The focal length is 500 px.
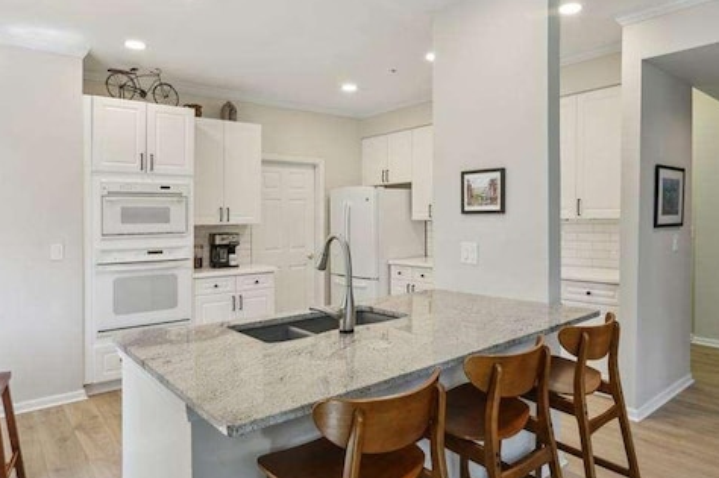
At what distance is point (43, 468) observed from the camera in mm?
2964

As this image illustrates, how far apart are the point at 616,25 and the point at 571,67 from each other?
2.30 ft

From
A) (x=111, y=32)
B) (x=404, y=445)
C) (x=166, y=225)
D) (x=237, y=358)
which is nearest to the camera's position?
(x=404, y=445)

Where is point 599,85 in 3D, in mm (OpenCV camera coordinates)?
(1921, -1223, 3819)

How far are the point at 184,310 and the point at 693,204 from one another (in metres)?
5.10

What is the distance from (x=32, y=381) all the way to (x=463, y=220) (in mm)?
3338

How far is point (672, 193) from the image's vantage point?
3.52 meters

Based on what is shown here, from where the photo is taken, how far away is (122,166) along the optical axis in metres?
4.14

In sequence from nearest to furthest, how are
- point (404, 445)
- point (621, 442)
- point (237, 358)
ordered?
1. point (404, 445)
2. point (237, 358)
3. point (621, 442)

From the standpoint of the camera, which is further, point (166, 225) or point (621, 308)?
point (166, 225)

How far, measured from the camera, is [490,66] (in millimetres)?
2761

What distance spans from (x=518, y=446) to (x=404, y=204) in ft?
11.5

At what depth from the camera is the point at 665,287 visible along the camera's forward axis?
352 centimetres

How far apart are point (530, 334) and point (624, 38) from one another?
2411 mm

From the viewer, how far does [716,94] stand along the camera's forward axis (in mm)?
4039

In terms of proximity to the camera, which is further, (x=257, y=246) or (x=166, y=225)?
(x=257, y=246)

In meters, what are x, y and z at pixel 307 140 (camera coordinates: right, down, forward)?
(-0.60, -1.17, 5.94)

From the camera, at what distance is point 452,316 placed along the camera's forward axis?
7.57ft

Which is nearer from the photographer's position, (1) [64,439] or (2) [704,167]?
(1) [64,439]

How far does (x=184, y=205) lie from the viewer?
14.5ft

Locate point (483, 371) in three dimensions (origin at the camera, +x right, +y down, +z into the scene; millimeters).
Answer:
(398, 420, 1597)

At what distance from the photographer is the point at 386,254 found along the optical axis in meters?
5.51

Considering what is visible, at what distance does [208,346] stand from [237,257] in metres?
3.59
